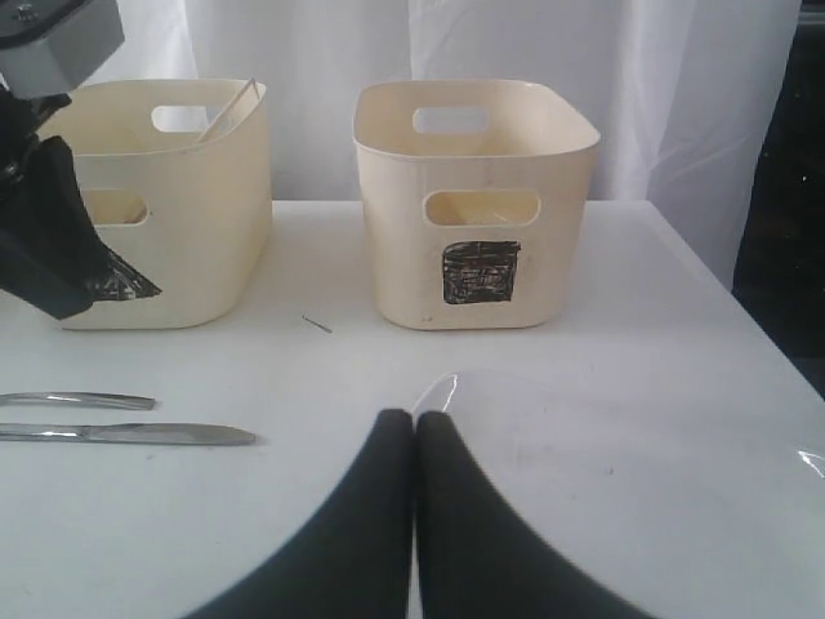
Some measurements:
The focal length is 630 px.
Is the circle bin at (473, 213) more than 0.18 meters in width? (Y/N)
N
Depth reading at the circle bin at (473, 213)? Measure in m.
0.513 meters
